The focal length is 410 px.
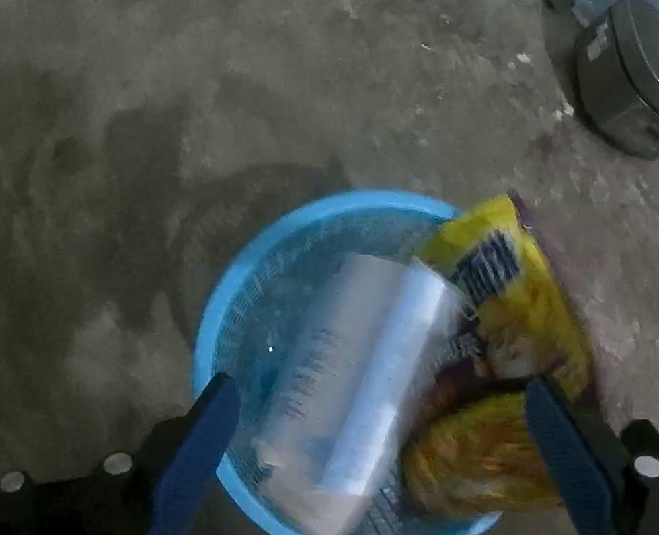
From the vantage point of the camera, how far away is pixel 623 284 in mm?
554

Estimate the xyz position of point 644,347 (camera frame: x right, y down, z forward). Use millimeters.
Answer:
(527, 136, 542)

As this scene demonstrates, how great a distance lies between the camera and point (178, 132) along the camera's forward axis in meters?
0.462

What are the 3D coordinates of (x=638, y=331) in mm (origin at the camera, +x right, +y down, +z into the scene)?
(511, 106, 544)

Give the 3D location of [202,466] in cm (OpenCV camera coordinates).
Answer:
(-3.2, 4.7, 8.8)

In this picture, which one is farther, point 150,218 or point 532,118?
point 532,118

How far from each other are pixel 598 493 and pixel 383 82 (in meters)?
0.564

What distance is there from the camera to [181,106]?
0.470m

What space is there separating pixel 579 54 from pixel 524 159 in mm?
288

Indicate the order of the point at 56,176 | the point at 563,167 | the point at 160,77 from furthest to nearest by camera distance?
the point at 563,167 > the point at 160,77 > the point at 56,176

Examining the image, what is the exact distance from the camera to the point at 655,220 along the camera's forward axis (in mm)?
603

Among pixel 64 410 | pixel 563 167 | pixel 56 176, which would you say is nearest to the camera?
pixel 64 410

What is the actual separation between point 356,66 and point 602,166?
1.491ft

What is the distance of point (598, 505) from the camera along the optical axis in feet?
0.196

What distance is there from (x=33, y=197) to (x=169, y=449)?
1.564 ft

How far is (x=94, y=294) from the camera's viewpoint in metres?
0.400

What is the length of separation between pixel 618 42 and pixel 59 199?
83.0cm

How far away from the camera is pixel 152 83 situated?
0.469 m

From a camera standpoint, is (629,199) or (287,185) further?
(629,199)

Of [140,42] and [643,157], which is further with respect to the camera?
[643,157]

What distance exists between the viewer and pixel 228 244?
44.8 cm

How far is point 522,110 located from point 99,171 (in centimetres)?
61.6

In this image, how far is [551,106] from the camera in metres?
0.596
